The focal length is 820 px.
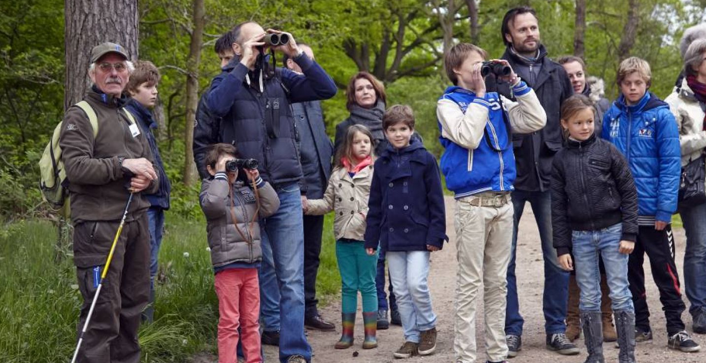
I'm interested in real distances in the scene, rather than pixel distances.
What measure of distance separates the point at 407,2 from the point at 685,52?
24.9 metres

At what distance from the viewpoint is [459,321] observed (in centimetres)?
504

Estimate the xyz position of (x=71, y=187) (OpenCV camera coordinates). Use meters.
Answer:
(-1.51, 0.03, 4.38)

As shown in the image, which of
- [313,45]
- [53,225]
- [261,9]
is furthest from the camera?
[313,45]

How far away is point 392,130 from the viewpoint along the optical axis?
577 centimetres

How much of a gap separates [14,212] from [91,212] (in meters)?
5.30

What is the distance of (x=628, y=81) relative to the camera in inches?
220

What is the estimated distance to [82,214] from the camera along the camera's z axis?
4390mm

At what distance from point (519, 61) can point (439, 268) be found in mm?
4944

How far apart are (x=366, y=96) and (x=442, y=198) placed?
1415mm

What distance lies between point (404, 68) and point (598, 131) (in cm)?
2753

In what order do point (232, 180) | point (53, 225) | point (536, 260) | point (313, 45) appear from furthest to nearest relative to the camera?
1. point (313, 45)
2. point (536, 260)
3. point (53, 225)
4. point (232, 180)

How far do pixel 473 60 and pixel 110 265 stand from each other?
248 centimetres

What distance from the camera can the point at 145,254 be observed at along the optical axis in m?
4.72

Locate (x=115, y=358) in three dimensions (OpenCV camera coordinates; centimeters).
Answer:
(-136, 102, 470)

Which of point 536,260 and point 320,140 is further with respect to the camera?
point 536,260

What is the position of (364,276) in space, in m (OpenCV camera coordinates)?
(0.09, 0.73, 6.25)

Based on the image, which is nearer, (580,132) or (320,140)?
(580,132)

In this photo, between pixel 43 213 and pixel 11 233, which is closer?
pixel 11 233

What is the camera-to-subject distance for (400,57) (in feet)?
104

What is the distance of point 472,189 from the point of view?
501cm

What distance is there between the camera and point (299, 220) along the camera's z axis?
532 centimetres

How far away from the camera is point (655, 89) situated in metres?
20.0
